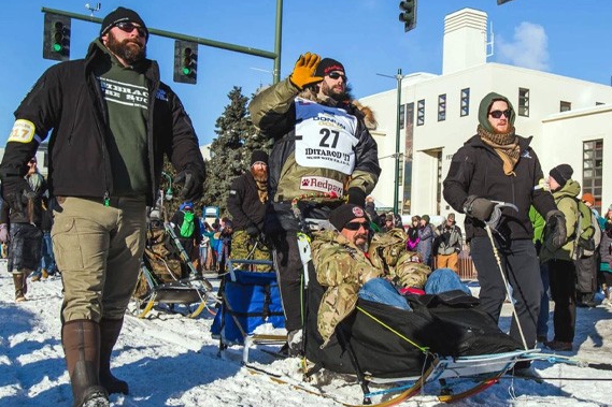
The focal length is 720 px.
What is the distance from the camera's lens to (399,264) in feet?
14.2

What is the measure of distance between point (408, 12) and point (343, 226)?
11.1 meters

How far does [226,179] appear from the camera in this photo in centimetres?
3193

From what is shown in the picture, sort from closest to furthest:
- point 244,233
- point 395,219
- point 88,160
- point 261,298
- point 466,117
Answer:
point 88,160 → point 261,298 → point 244,233 → point 395,219 → point 466,117

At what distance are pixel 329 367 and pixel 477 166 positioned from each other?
1812 mm

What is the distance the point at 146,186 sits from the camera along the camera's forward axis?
11.6ft

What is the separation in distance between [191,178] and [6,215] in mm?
6277

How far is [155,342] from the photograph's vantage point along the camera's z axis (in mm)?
5696

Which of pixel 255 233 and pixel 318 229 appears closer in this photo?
pixel 318 229

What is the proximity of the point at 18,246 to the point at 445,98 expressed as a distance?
111ft

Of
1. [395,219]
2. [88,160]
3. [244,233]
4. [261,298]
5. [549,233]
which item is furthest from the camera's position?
[395,219]

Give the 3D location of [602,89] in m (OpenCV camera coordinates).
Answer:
(17.20, -6.60, 41.52)

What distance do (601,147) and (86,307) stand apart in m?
33.9

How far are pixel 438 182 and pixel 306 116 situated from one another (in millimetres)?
38507

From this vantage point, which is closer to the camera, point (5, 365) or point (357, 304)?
point (357, 304)

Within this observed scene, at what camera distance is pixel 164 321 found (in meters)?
7.53

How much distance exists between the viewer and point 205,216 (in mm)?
27047

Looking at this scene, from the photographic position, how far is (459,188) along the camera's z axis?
15.8 ft

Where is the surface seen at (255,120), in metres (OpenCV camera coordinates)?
(-0.33, -0.53, 4.61)

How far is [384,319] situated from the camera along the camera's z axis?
3.58 meters

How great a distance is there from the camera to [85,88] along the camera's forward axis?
335cm

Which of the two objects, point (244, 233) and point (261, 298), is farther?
point (244, 233)

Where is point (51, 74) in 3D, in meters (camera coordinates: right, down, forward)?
(-1.19, -0.60, 3.35)
